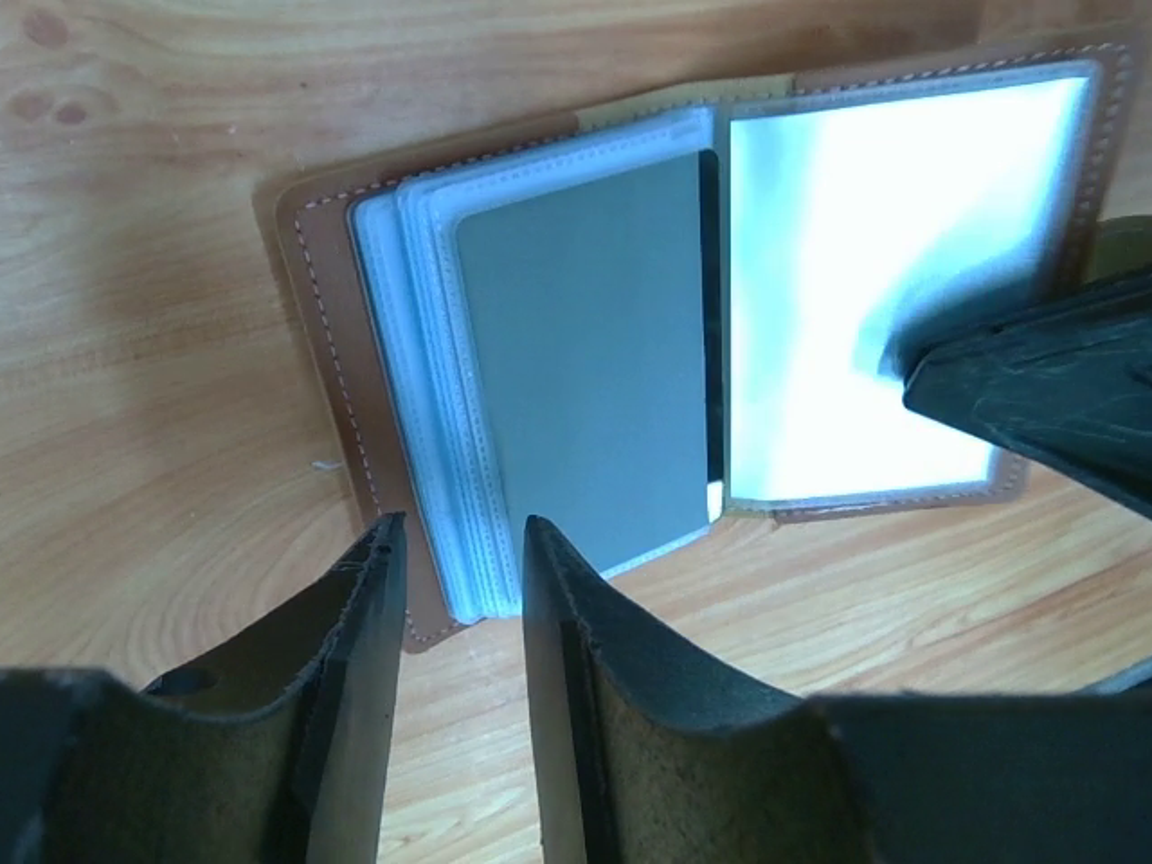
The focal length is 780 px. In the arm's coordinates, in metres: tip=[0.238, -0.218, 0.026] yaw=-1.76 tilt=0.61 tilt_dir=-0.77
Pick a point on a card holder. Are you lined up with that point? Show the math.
Card holder: at (420, 189)
Going straight down, the gripper lands at: (446, 510)
Offset right in the image ≈ -0.007 m
Offset up in the image ≈ 0.062 m
Image right, in the arm's axes = (cos(yaw), sin(yaw)) = (cos(-1.76), sin(-1.76)) = (-0.188, -0.982)
Image up, in the arm's axes = (-sin(yaw), cos(yaw)) = (0.982, -0.188)
Move = offset right * image right + offset up * image up = -0.007 * (-0.188, -0.982) + 0.062 * (0.982, -0.188) = (0.062, -0.005) m
Target = tip + move = (0.238, -0.218) + (0.062, -0.005) = (0.300, -0.223) m
Distance to move = sqrt(0.062^2 + (-0.005)^2) = 0.062 m
Lined up (within 0.02 m)? 0.062 >= 0.02, so no
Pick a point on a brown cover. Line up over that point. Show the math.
Brown cover: at (314, 202)
Going straight down, the gripper lands at: (446, 510)
Offset right in the image ≈ -0.022 m
Offset up in the image ≈ 0.059 m
Image right, in the arm's axes = (cos(yaw), sin(yaw)) = (cos(-1.76), sin(-1.76)) = (-0.188, -0.982)
Image up, in the arm's axes = (-sin(yaw), cos(yaw)) = (0.982, -0.188)
Move = offset right * image right + offset up * image up = -0.022 * (-0.188, -0.982) + 0.059 * (0.982, -0.188) = (0.062, 0.011) m
Target = tip + move = (0.238, -0.218) + (0.062, 0.011) = (0.300, -0.207) m
Distance to move = sqrt(0.062^2 + 0.011^2) = 0.063 m
Lined up before the move (within 0.02 m)? 0.063 >= 0.02, so no
